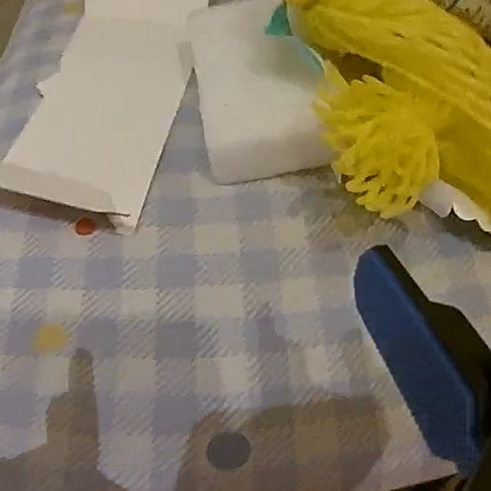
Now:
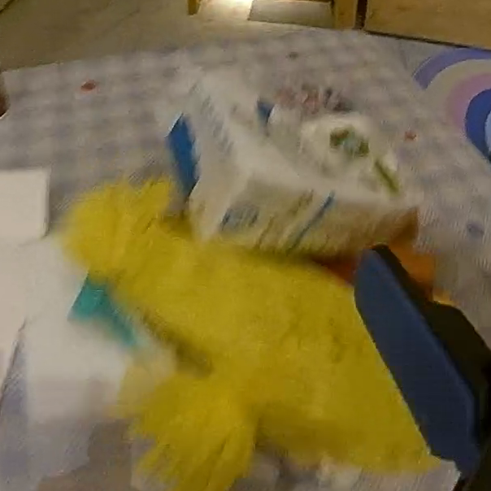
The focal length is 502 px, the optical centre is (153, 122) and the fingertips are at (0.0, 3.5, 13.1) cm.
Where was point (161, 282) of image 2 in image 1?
out of view
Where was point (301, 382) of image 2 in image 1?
[484, 97]
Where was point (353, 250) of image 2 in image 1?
out of view
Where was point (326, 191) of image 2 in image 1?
out of view
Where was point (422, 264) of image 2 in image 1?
out of view
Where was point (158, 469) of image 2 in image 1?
[352, 168]
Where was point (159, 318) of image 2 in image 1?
[351, 33]
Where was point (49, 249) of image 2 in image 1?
[221, 14]
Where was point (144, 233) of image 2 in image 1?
out of view
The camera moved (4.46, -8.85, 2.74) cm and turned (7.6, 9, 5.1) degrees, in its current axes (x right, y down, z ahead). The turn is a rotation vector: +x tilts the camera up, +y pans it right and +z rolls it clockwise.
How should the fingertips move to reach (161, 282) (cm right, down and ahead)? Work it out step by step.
Same point in image 1: out of view, so can't triangulate
Depth by eye ≈ 17.6 cm
Right of the camera ≈ 0.3 cm
Down from the camera ≈ 5.8 cm
From the fingertips = (right, down, depth) - fingertips = (0.3, 5.8, 17.6) - (0.0, 3.5, 13.1) = (0.3, 2.3, 4.5) cm
Would the fingertips close on that exact spot? no
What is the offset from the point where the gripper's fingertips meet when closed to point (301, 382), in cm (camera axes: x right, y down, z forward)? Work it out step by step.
Same point in image 1: (484, 97)
Lens distortion: too large to triangulate
Depth by eye ≈ 15.3 cm
Right of the camera ≈ 5.2 cm
Down from the camera ≈ 9.1 cm
From the fingertips = (right, down, depth) - fingertips = (5.2, 9.1, 15.3) - (0.0, 3.5, 13.1) = (5.2, 5.6, 2.2) cm
Would the fingertips close on that exact spot? no
